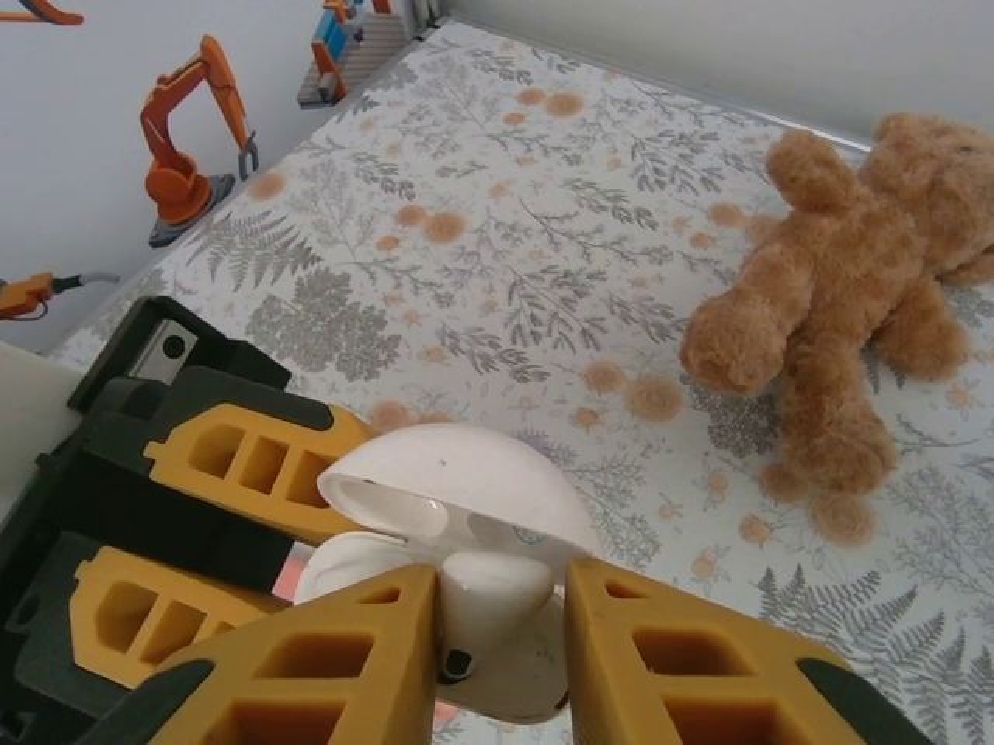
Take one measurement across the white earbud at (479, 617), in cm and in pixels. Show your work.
True size ~ 1.3 cm
Endpoints: (441, 617), (531, 617)
Apparent size = 531 - 441 = 90 px
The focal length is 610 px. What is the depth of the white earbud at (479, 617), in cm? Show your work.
Depth = focal length * true size / apparent size = 610 * 1.3 / 90 = 8.8 cm
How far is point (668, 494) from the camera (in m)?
0.43
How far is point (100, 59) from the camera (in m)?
0.56
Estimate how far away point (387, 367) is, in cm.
51.6
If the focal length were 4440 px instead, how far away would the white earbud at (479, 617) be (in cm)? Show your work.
Depth = focal length * true size / apparent size = 4440 * 1.3 / 90 = 64.1 cm
